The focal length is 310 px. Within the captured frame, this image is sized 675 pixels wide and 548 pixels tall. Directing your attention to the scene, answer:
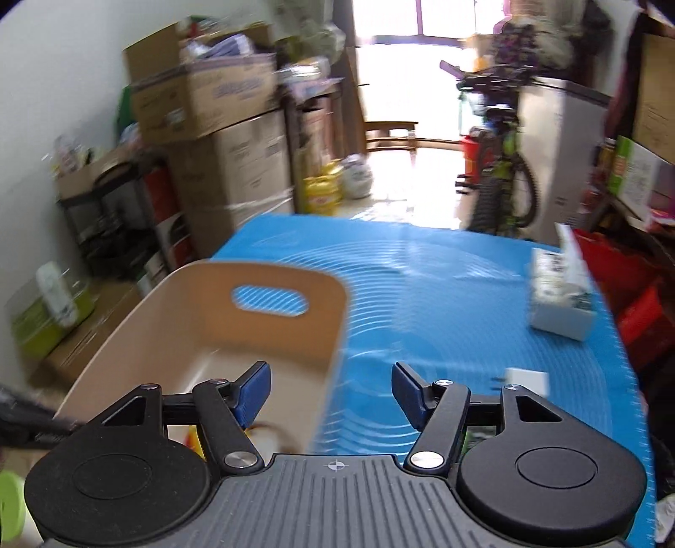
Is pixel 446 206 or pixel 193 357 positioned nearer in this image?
pixel 193 357

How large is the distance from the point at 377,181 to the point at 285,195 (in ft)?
3.204

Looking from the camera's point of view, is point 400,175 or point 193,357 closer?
point 193,357

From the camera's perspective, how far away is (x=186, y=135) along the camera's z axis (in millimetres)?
741

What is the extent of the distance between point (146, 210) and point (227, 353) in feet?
2.875

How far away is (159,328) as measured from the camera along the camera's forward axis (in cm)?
29.1

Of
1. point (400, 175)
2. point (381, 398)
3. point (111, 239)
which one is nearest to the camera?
point (381, 398)

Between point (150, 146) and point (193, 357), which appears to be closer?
point (193, 357)

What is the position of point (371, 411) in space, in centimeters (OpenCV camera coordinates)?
(3.5, 11.4, 29.9)

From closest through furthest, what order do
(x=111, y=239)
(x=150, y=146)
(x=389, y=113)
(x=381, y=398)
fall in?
(x=381, y=398) < (x=150, y=146) < (x=111, y=239) < (x=389, y=113)

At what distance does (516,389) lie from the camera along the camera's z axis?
0.275 ft

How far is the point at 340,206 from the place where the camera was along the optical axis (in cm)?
173.9

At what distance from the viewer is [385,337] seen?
374mm

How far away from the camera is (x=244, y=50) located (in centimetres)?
77.5

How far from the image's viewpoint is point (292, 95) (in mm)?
1033

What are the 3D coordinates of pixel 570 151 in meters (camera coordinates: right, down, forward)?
(1.007, -0.628, 0.977)

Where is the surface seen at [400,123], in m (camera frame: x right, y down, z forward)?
(0.388, -1.065, 1.709)

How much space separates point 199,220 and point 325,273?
93.9cm

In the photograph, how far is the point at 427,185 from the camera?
78.20 inches

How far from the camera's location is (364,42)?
1.851 metres

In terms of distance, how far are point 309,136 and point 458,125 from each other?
1.974m

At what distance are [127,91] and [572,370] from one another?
1555mm

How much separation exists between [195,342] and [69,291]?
0.744 meters
